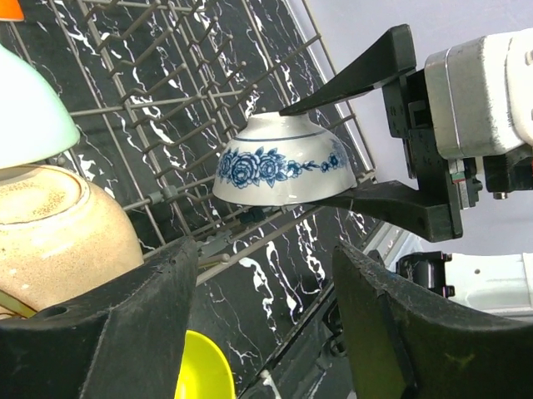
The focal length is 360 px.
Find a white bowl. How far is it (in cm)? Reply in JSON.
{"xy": [284, 166], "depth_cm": 24.8}
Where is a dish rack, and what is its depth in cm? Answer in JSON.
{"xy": [173, 91], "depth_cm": 42.4}
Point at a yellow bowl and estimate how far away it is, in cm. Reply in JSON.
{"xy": [206, 380], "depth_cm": 32.1}
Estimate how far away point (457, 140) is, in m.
0.137
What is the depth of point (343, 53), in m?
0.711
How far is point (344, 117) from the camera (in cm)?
69.7
